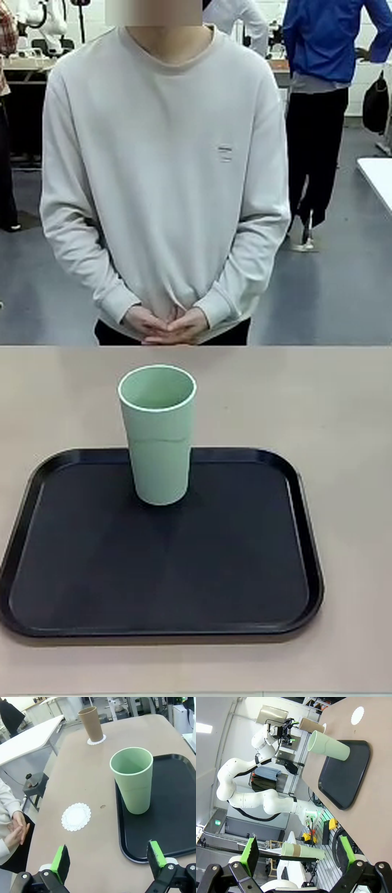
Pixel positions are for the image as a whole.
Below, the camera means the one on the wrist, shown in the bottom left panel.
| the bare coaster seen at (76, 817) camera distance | 44.0 centimetres |
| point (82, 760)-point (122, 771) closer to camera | Point (122, 771) |
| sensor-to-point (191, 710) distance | 143.9 centimetres |
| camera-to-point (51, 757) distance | 262.5 centimetres |
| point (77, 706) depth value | 356.0 centimetres |
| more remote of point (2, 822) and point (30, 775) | Point (30, 775) |
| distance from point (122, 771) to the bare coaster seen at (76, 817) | 20.0 centimetres |
